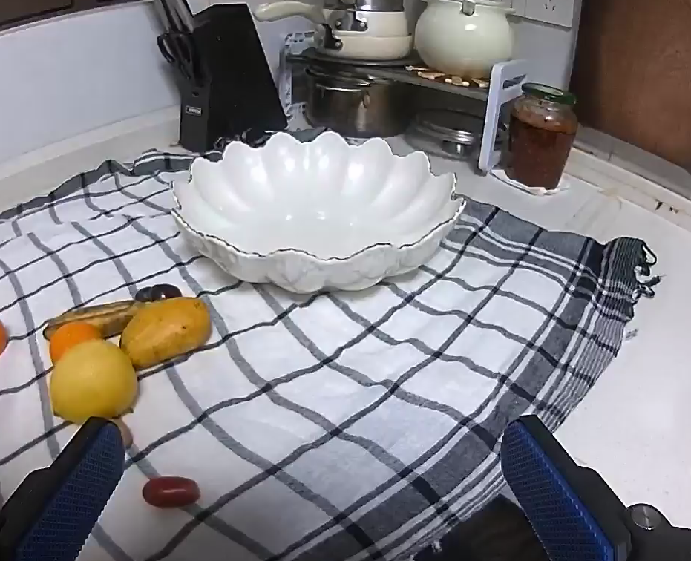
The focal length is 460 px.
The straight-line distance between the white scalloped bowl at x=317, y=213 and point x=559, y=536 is 47 cm.
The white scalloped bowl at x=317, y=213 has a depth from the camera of 52 cm.
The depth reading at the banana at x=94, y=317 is 33 cm.
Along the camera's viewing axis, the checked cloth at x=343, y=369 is 34 cm out.
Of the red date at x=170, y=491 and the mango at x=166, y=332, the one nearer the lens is the red date.
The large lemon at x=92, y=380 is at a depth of 25 cm.
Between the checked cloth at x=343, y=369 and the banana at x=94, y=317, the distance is 20 cm.
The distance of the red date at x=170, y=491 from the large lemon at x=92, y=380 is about 9 cm.
